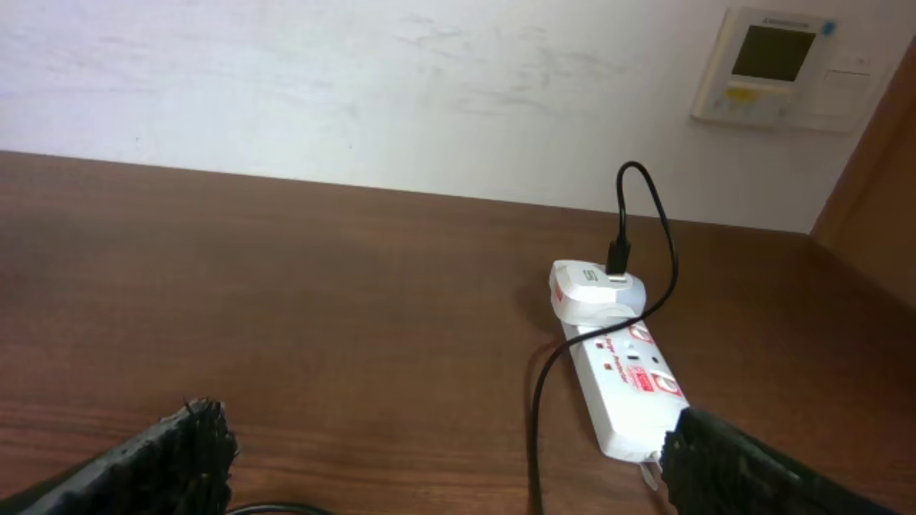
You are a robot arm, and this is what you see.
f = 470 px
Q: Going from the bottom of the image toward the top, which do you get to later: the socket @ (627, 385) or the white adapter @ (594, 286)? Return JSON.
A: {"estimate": "the white adapter"}
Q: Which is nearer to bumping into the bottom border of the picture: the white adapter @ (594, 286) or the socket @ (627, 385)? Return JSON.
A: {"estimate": "the socket"}
